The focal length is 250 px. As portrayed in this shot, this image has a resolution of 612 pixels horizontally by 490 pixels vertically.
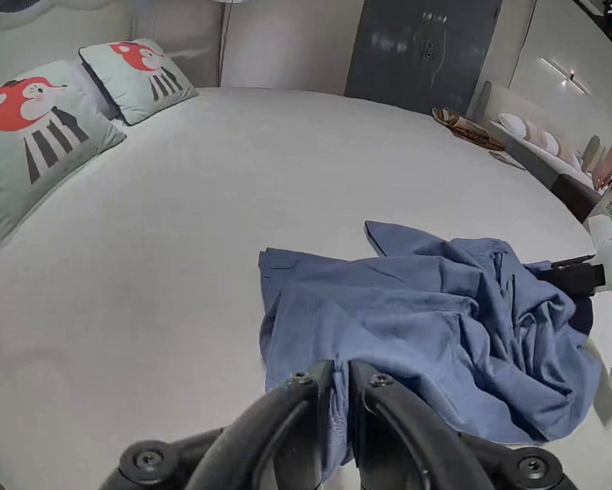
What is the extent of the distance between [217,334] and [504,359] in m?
0.256

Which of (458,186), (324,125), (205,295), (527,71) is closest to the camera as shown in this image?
(205,295)

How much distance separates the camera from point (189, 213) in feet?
1.031

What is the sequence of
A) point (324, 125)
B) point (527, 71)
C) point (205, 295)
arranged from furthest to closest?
point (527, 71)
point (324, 125)
point (205, 295)

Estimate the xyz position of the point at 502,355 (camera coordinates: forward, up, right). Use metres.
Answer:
(0.165, -0.101, 0.175)

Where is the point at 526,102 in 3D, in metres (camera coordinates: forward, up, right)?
(1.869, 1.774, 2.498)

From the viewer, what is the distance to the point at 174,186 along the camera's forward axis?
0.364 meters

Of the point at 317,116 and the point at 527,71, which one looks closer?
the point at 317,116

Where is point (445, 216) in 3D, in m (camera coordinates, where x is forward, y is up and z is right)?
(0.361, 0.049, 0.221)

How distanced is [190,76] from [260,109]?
167.6 centimetres

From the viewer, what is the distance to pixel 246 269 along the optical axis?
0.830 feet

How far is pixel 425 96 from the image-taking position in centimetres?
230.3

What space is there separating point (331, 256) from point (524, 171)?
0.993 meters

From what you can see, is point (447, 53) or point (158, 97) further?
point (447, 53)

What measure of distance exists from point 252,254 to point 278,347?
12.0 cm

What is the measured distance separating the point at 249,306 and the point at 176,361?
0.082m

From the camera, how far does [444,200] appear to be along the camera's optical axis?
1.312ft

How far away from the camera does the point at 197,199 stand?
33.8 cm

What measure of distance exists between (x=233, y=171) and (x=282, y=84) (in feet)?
8.161

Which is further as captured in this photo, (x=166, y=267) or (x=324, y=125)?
(x=324, y=125)

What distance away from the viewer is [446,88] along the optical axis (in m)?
2.184

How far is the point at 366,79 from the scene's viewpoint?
2.270 meters

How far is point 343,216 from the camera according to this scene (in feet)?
1.086
